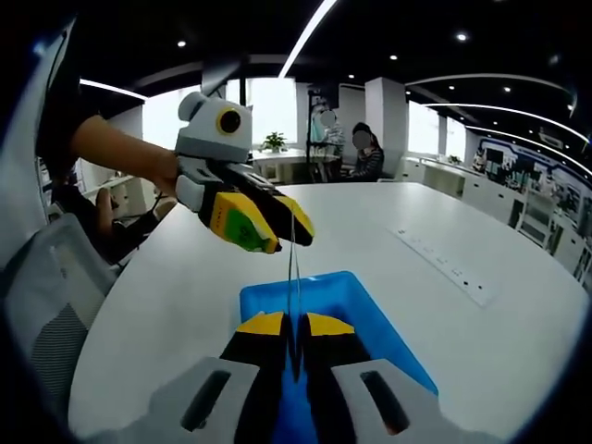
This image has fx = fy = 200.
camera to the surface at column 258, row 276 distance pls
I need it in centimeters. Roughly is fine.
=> About 28 centimeters.
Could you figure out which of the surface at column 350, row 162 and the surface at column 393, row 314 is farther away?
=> The surface at column 350, row 162.
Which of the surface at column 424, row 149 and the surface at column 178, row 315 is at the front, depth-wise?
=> The surface at column 178, row 315.
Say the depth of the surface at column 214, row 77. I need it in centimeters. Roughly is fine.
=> About 73 centimeters.
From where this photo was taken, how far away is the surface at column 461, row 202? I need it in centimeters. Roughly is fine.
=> About 66 centimeters.
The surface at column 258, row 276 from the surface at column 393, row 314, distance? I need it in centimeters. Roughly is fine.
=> About 20 centimeters.
